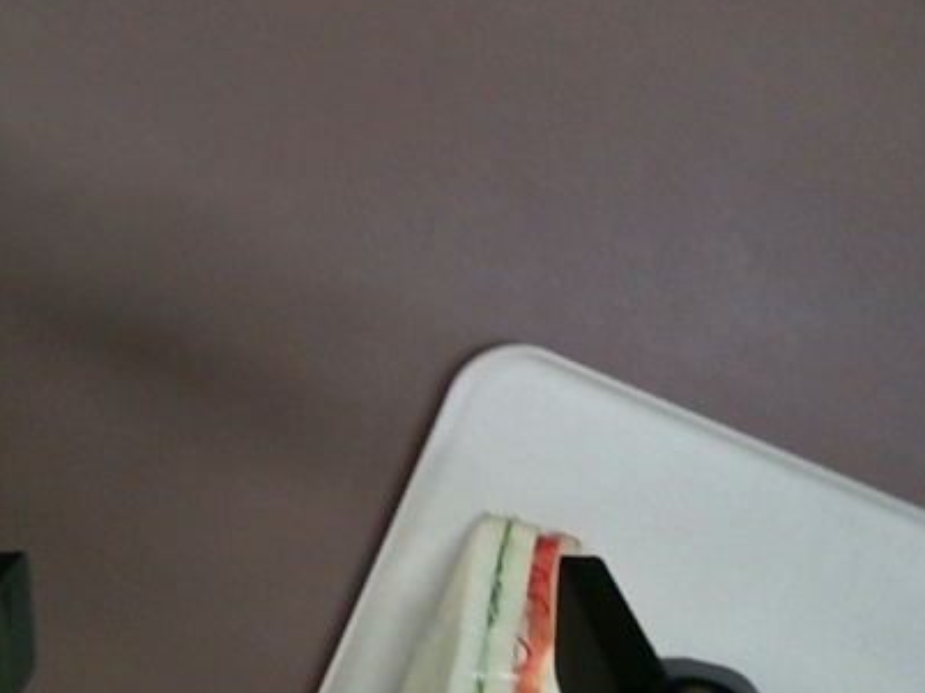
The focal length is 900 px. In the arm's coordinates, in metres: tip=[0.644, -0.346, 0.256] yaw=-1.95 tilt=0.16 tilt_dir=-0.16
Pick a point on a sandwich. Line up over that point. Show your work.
Sandwich: pixel (482, 687)
Where the gripper would land: (359, 388)
Gap right in the image ≈ 0.051 m
Gap up in the image ≈ -0.115 m
Image right, in the arm's axes = (cos(yaw), sin(yaw)) = (cos(-1.95), sin(-1.95)) = (-0.370, -0.929)
Image up, in the arm's axes = (-sin(yaw), cos(yaw)) = (0.929, -0.370)
Move = gap right × image right + gap up × image up = 0.051 × (-0.370, -0.929) + (-0.115) × (0.929, -0.370) = (-0.126, -0.005) m
New position = tip + move = (0.644, -0.346) + (-0.126, -0.005) = (0.518, -0.351) m
Distance to move = √((-0.126)² + (-0.005)²) = 0.126 m
Lined up to begin with (within 0.02 m)? 0.126 ≥ 0.02, so no
